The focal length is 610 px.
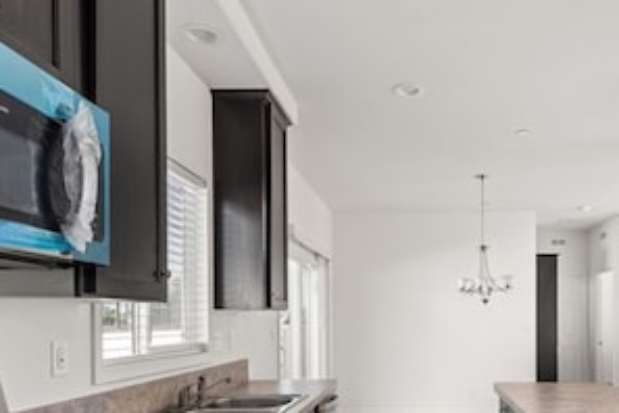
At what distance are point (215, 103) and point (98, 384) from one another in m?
1.86

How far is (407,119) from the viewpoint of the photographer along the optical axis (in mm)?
4561

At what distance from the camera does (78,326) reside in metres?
2.27

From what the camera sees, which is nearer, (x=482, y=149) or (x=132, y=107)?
(x=132, y=107)

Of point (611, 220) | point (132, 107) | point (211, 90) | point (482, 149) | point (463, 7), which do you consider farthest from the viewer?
point (611, 220)

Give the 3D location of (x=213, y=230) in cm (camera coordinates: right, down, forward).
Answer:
(-51, 16, 365)

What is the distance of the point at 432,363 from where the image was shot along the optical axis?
785cm

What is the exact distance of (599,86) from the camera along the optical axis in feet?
12.2

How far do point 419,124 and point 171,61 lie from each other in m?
2.05

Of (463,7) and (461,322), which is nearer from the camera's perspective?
(463,7)

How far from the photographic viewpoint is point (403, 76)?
12.3ft

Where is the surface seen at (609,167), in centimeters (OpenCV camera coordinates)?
(291, -38, 564)

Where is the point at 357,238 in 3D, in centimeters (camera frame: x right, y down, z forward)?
(69, 45, 832)

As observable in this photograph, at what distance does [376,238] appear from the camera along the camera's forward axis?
8.28 meters

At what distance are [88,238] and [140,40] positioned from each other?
836 mm

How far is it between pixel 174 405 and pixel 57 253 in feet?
5.48

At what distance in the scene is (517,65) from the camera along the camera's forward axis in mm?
3494

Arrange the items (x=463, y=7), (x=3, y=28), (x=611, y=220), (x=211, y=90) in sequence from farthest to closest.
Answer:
(x=611, y=220), (x=211, y=90), (x=463, y=7), (x=3, y=28)

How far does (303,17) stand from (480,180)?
3.72m

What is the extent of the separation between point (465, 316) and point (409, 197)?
1881 mm

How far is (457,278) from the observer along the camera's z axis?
7.99 metres

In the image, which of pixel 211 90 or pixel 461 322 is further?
pixel 461 322

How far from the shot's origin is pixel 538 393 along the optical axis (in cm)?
319
